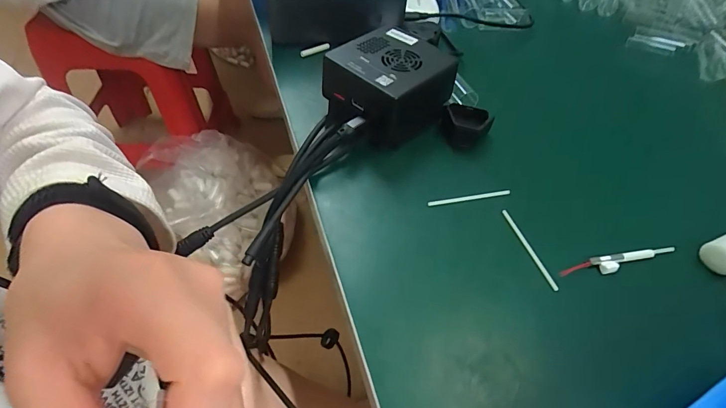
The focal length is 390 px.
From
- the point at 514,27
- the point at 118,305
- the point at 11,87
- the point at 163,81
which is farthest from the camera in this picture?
the point at 163,81

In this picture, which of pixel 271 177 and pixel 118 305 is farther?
pixel 271 177

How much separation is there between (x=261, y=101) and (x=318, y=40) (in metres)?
1.194

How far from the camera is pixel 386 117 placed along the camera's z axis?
0.279 metres

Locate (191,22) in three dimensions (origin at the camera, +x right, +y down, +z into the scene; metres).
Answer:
(-0.348, -0.370, 0.787)

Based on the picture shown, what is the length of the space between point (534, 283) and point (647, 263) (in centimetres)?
7.7

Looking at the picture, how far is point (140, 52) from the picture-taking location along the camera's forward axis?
2.613 ft

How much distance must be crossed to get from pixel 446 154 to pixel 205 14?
0.733 m

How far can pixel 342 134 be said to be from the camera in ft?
0.868

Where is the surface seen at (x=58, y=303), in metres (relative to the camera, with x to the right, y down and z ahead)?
(-0.094, 0.031, 0.119)

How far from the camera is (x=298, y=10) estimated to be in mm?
366

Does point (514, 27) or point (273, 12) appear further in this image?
point (514, 27)

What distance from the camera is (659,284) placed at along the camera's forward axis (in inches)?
9.31

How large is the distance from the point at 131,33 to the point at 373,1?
63.2 centimetres

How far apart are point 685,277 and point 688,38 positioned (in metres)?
0.344

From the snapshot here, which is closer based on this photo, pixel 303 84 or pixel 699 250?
pixel 699 250

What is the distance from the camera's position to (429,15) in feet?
1.291

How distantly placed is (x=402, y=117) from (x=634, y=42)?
1.087ft

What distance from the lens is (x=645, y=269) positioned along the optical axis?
0.241m

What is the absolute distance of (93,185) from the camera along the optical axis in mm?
197

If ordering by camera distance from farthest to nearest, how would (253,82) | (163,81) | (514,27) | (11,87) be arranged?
1. (253,82)
2. (163,81)
3. (514,27)
4. (11,87)

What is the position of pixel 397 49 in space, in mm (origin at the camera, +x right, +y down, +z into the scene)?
(26, -118, 294)

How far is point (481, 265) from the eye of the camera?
0.247 metres
